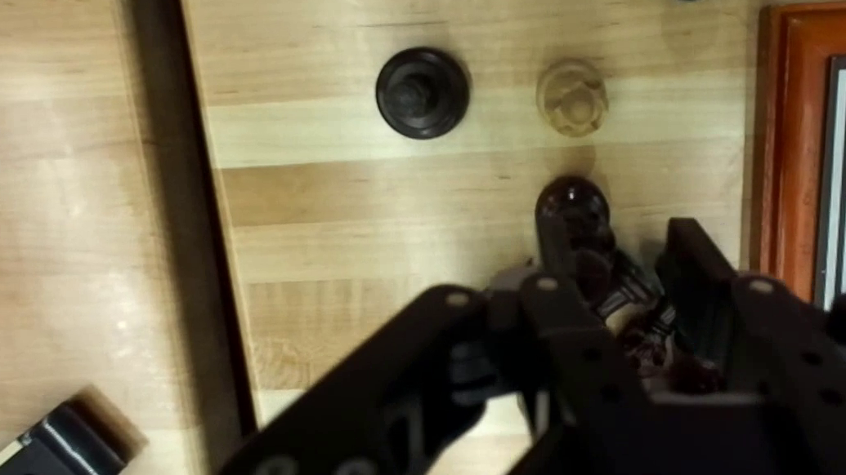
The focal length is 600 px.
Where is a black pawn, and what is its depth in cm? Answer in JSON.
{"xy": [422, 81], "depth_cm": 22.7}
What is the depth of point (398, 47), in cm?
23.7
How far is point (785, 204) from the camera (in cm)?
22.6
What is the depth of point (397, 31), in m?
0.236
